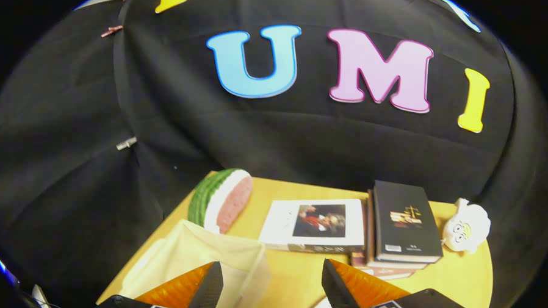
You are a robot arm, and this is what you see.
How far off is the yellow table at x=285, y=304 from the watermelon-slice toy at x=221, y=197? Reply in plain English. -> Between the watermelon-slice toy at x=221, y=197 and the yellow table at x=285, y=304, the distance is 35.7 cm.
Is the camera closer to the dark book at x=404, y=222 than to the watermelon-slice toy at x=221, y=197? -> yes
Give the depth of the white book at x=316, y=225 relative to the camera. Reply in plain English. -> From where the picture was taken, the white book at x=316, y=225 is about 46.8 cm away.
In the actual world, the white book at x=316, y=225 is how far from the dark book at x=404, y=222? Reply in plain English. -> The distance of the white book at x=316, y=225 from the dark book at x=404, y=222 is about 22.6 cm.
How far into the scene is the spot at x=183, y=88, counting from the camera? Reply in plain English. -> The depth at the spot at x=183, y=88 is 75.2 cm.
